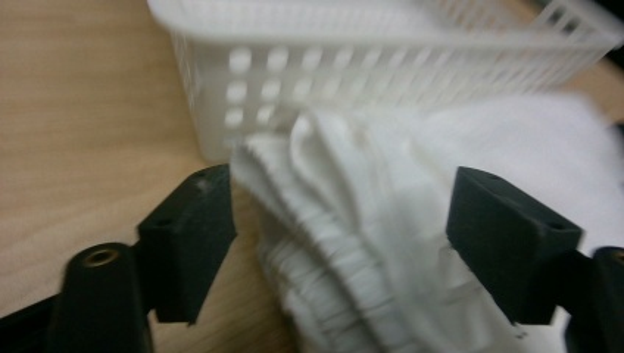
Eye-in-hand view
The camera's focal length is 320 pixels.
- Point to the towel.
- (346, 221)
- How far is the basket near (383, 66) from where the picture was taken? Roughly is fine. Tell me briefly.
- About 6 inches from the camera.
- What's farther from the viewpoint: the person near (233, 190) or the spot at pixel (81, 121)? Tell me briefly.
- There isn't a person in this view.
